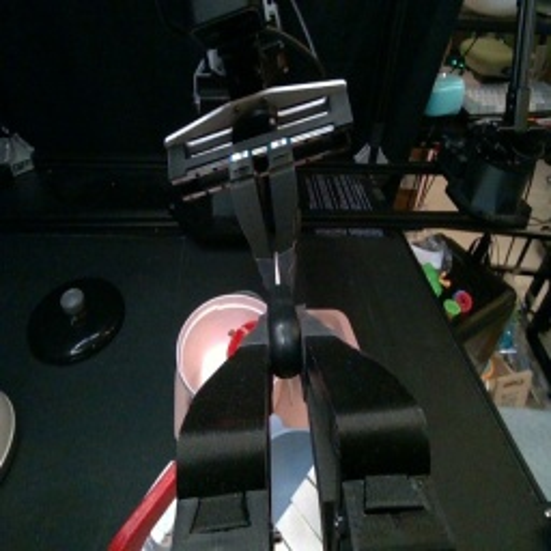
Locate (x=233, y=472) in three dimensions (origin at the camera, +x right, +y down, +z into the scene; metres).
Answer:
(-0.009, 0.030, 0.069)

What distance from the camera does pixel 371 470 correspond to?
0.232 ft

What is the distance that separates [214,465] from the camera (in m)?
0.069

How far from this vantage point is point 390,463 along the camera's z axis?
71 millimetres

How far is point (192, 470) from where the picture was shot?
0.227 feet

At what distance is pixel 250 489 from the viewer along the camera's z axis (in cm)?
6.9

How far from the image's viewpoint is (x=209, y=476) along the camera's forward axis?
69mm

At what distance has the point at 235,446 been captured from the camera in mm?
70

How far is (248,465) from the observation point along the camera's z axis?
2.74 inches

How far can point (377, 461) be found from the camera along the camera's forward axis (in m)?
0.071
